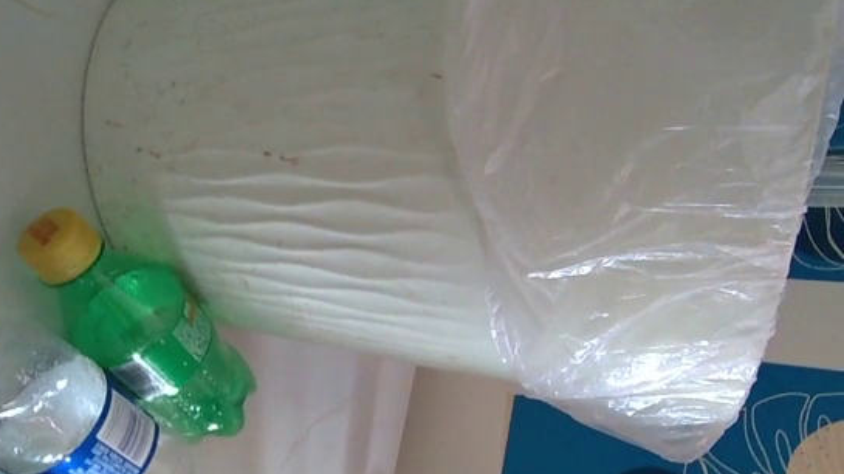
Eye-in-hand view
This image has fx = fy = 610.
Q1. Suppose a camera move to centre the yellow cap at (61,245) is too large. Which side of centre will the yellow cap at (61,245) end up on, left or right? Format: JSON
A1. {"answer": "right"}

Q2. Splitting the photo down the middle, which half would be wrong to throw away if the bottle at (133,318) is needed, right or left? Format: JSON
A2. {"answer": "left"}

